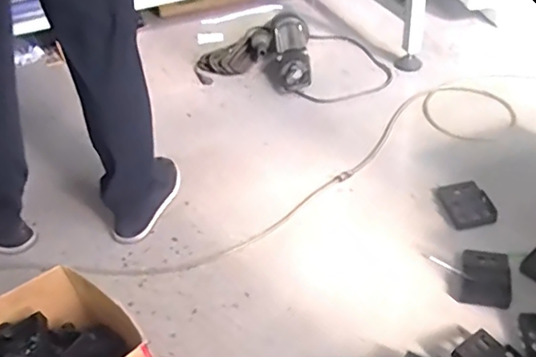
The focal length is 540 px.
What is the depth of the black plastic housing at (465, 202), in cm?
115.8
